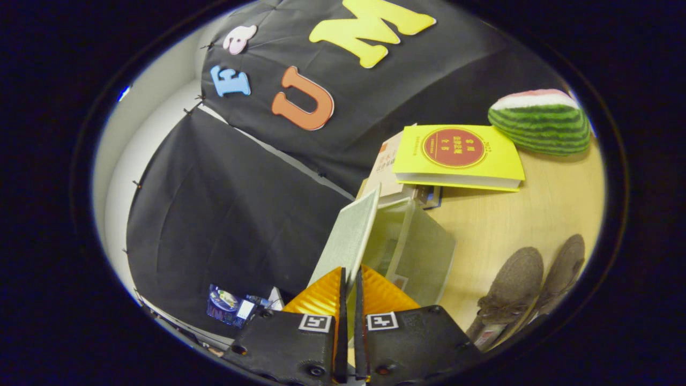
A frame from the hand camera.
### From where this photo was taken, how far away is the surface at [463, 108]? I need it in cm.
Somewhere near 38 centimeters.

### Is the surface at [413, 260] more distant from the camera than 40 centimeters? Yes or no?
no

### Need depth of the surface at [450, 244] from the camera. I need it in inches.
That's 10 inches.

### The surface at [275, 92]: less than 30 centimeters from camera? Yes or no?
no

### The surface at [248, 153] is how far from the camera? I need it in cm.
About 94 centimeters.

